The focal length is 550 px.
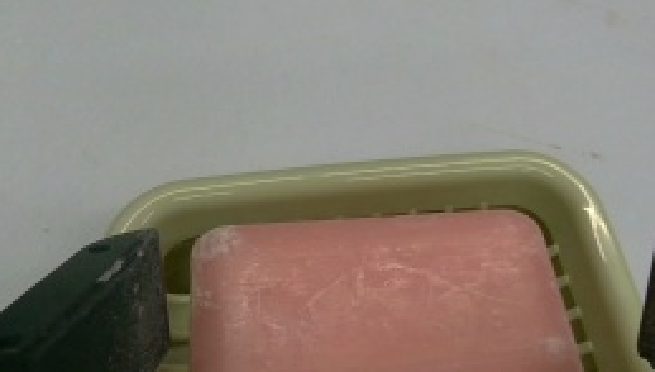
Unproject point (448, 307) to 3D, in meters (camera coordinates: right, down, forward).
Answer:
(0.024, 0.024, 0.106)

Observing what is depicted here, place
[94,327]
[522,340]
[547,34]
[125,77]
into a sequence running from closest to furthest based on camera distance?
1. [94,327]
2. [522,340]
3. [125,77]
4. [547,34]

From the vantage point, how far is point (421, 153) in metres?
0.180

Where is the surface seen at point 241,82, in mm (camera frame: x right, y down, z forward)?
(-29, -35, 192)

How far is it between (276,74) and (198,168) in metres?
0.045

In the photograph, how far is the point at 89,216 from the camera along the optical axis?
0.163 metres

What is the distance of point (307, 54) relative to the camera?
20.0 cm

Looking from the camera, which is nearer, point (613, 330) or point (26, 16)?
point (613, 330)

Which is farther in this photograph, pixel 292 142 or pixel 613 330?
pixel 292 142

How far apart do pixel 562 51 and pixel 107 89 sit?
16.4 cm

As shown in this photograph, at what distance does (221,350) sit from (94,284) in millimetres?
33

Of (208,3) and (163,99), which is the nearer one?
(163,99)

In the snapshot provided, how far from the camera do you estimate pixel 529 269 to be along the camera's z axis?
0.362 ft

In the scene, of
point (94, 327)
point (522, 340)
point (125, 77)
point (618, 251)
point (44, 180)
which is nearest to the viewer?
point (94, 327)

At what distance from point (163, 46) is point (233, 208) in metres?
0.091

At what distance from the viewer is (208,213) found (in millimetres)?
134

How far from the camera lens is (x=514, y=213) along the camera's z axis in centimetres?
11.9

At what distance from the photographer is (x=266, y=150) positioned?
178mm

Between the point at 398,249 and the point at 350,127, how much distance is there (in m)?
0.080

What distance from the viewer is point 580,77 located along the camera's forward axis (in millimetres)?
201

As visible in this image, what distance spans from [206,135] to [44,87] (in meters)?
0.057

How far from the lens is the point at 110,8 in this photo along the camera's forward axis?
0.206 m

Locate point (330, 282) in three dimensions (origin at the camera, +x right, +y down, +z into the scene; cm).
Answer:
(0.1, 1.9, 10.7)
